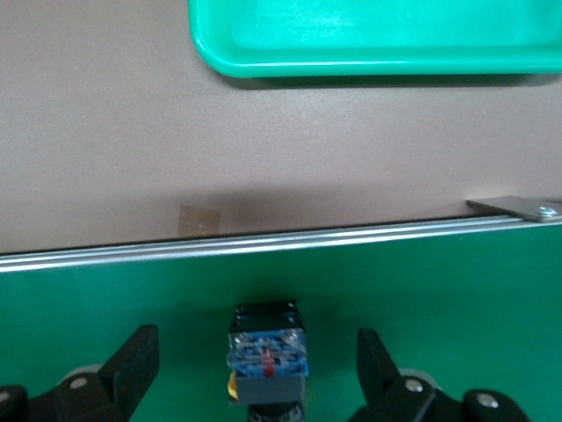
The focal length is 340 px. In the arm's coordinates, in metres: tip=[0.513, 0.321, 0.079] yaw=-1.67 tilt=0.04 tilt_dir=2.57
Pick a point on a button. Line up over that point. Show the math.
Button: at (266, 347)
Where the gripper would land: (260, 336)
Offset right in the picture ≈ 0.004 m
Offset up in the picture ≈ 0.000 m
Picture right, in the arm's axes = (cos(yaw), sin(yaw)) = (cos(-1.67), sin(-1.67)) = (-0.099, -0.995)
Picture up, in the arm's axes = (-sin(yaw), cos(yaw)) = (0.995, -0.099)
Move = offset right × picture right + offset up × picture up = 0.004 × (-0.099, -0.995) + 0.000 × (0.995, -0.099) = (0.000, -0.004) m
New position = tip + move = (0.513, 0.321) + (0.000, -0.004) = (0.513, 0.317) m
Distance to move = √(0.000² + (-0.004)²) = 0.004 m
Lined up before the move (within 0.02 m)? 0.004 < 0.02, so yes
